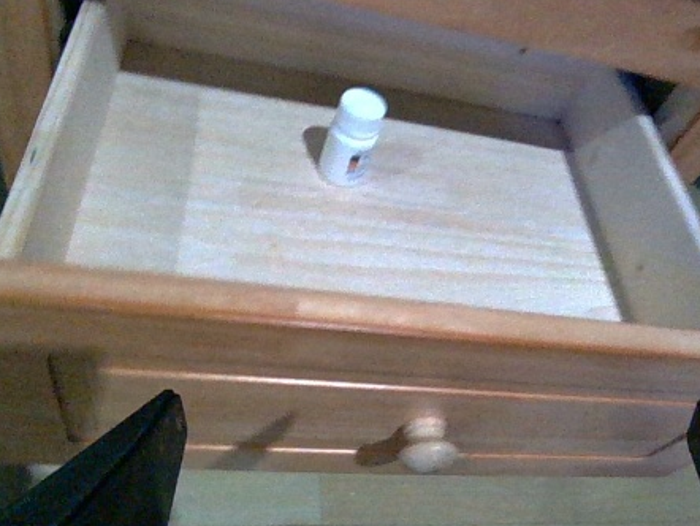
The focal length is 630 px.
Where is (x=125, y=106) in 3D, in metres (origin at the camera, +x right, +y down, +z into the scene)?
(-0.138, -0.096, 0.400)

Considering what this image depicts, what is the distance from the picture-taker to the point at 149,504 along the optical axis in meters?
0.09

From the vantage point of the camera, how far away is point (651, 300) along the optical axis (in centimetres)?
38.3

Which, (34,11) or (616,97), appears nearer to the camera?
(34,11)

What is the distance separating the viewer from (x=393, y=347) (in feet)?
0.73

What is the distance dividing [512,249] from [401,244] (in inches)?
3.13

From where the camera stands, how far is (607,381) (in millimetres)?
257

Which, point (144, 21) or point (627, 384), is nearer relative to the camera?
point (627, 384)

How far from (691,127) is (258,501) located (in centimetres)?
45.0

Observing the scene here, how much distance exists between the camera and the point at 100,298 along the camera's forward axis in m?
0.20

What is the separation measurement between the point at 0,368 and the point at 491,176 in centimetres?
33.9

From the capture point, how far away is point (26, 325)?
7.85 inches

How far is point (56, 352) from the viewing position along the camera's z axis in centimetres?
21.2

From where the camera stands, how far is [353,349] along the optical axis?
22.3cm

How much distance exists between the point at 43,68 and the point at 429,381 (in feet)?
0.86

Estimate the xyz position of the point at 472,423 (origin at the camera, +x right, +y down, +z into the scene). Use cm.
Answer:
(5.6, 7.3, 28.1)

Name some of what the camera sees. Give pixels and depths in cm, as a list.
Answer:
- medicine bottle (350, 135): 37.8 cm
